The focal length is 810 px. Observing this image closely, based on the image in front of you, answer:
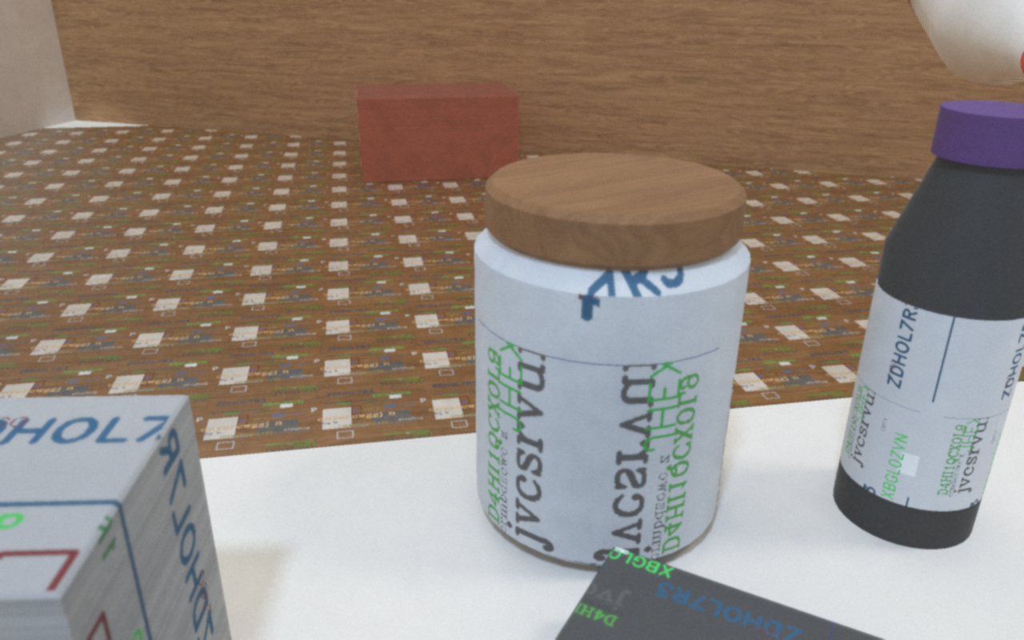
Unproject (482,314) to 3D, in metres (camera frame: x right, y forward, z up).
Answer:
(-0.008, 0.235, 0.002)

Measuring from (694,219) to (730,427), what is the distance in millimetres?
142

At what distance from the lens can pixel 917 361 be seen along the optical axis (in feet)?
0.77

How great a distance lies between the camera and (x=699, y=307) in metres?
0.21

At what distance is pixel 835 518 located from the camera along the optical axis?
27.0 cm

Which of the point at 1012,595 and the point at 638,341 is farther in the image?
the point at 1012,595

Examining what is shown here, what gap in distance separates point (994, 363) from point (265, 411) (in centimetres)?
149.4

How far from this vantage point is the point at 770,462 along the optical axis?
30.0 centimetres

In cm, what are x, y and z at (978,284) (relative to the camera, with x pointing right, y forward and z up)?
(12.7, 22.0, 1.0)

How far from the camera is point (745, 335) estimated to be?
192.1 centimetres

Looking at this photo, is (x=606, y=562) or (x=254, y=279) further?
(x=254, y=279)

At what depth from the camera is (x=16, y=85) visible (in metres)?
3.95

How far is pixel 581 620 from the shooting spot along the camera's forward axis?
191 millimetres

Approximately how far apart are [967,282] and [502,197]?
0.13 meters

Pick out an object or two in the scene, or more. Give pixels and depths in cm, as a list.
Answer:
- bottle (942,338): 22.9 cm

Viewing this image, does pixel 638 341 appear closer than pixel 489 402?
Yes

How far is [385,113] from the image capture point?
3.09 meters

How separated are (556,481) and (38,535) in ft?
0.43
